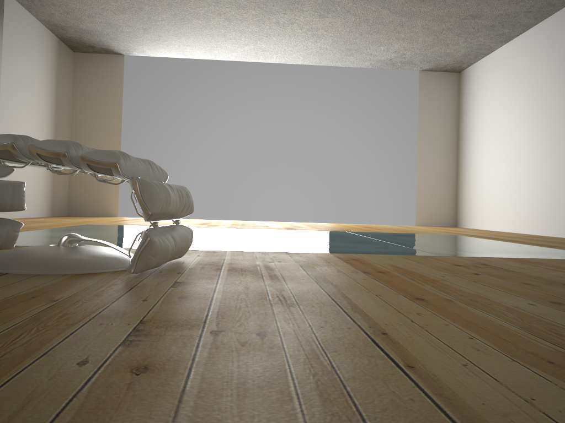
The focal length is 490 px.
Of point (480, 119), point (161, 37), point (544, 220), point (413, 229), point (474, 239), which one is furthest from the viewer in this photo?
point (480, 119)

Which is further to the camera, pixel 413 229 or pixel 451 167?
pixel 451 167

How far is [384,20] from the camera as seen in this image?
5.71 meters

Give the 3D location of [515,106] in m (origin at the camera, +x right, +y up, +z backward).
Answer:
(2.91, 1.13, -6.10)

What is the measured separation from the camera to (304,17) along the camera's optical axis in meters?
5.71

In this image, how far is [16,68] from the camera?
18.2 feet

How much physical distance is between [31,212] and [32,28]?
88.1 inches

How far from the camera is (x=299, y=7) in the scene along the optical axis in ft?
17.8

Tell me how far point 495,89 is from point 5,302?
22.2 ft

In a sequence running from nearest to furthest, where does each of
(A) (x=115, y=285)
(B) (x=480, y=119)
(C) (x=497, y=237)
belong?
(A) (x=115, y=285) < (C) (x=497, y=237) < (B) (x=480, y=119)

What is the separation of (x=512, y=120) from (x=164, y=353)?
20.8 ft

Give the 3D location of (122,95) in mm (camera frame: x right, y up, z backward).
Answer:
(-2412, 1527, -7361)

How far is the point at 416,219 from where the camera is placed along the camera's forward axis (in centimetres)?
766

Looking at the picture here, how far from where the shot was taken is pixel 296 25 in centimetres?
596

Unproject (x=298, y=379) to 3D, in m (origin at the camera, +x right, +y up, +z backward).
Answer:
(0.02, -0.24, -0.64)

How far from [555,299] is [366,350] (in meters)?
0.80

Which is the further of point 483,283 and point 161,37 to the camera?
point 161,37

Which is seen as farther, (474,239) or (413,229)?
(413,229)

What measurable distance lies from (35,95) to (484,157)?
598 cm

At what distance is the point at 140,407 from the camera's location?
0.54 meters

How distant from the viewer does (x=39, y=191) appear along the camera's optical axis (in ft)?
20.5

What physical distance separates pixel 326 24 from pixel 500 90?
8.27ft

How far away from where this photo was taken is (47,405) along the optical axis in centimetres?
54
